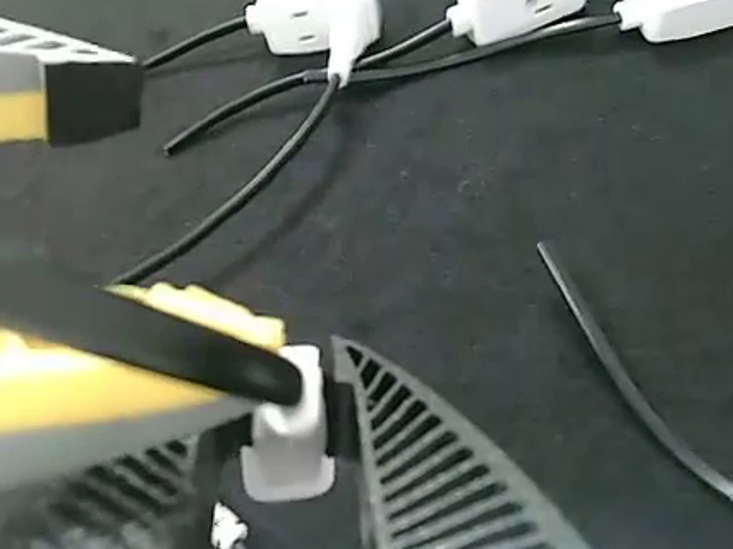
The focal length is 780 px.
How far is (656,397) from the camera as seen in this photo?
22.2cm

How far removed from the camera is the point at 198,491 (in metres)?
0.10

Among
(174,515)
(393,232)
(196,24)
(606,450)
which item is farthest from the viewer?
(196,24)

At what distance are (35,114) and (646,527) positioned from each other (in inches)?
6.78

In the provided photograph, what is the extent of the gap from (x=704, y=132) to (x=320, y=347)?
151 mm

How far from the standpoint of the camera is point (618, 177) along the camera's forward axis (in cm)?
26.7

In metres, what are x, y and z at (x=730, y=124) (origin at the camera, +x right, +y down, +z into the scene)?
(0.125, -0.052, 0.272)

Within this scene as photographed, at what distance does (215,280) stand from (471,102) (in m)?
0.12

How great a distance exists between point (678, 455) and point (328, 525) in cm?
9.5

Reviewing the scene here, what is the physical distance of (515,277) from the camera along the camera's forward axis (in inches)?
9.90

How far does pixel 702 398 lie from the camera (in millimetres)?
219

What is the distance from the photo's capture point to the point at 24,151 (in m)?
0.33

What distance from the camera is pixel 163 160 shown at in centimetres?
31.3

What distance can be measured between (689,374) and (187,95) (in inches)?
8.94

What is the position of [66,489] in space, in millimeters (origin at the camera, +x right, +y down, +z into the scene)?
(-36, 26, 93)

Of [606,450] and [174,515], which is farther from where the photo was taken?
[606,450]

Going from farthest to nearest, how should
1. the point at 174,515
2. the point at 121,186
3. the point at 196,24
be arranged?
the point at 196,24
the point at 121,186
the point at 174,515

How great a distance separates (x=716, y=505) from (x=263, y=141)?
0.20m

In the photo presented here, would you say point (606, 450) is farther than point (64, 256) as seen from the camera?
No

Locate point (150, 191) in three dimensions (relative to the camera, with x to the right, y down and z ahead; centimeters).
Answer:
(-8.5, -3.3, 30.3)

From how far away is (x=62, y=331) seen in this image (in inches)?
2.93

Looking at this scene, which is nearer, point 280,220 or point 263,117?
point 280,220

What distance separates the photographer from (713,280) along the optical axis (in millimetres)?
239
